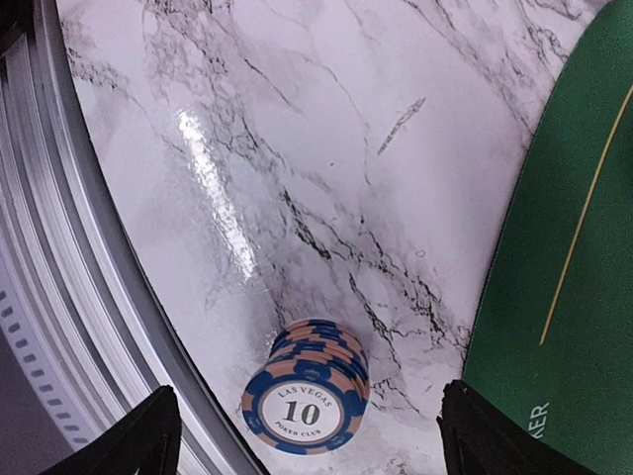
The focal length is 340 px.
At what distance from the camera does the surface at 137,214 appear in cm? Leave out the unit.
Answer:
13.2
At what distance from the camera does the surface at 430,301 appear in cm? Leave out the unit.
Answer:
12.8
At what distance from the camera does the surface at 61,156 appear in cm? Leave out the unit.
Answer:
13.3
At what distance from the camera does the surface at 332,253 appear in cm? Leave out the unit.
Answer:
12.8
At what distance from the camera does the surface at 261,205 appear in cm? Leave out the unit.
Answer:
12.8
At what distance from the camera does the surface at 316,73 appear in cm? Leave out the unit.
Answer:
11.8
